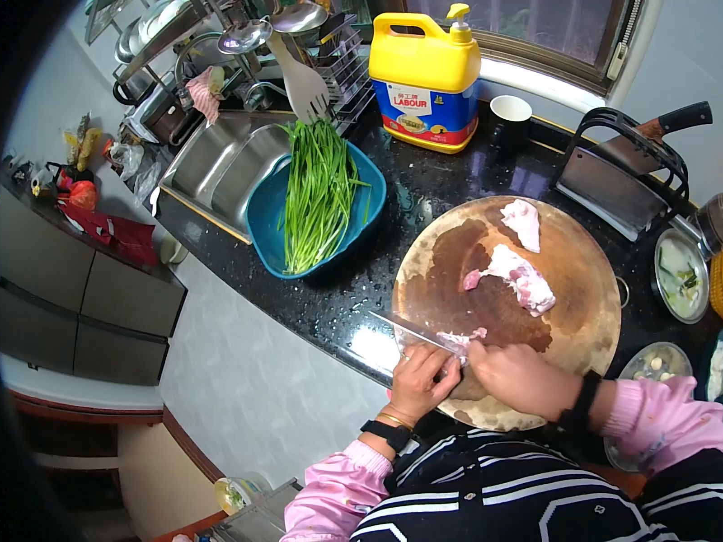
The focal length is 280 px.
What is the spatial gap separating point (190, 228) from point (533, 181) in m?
0.88

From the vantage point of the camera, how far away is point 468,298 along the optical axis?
393 mm

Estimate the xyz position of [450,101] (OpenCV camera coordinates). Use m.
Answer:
(0.135, -0.282, 0.383)

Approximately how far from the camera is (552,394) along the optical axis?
0.21 metres

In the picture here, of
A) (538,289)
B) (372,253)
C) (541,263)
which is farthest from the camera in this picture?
(372,253)

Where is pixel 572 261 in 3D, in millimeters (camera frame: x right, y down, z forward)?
(338, -15, 358)

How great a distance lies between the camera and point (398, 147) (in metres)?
0.56

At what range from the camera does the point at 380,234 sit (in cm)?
51.5

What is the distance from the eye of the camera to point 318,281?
52.1 centimetres

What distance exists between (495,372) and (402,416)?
15.4cm

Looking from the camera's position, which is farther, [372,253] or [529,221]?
[372,253]

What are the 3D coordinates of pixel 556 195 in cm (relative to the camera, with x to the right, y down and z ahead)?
(37.4, -15.1, 43.4)

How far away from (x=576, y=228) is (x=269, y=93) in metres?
0.94

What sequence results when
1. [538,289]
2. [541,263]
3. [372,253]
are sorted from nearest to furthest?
[538,289], [541,263], [372,253]

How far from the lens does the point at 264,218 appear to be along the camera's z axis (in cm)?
53.0

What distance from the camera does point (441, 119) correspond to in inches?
16.79

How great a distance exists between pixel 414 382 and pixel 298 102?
0.50m

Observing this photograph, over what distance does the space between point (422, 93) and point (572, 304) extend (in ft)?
1.40

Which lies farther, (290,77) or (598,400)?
(290,77)

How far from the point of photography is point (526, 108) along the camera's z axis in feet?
1.25

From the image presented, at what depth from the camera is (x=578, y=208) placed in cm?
41.0

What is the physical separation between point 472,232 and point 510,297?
0.399 feet

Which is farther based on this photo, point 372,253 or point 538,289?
point 372,253
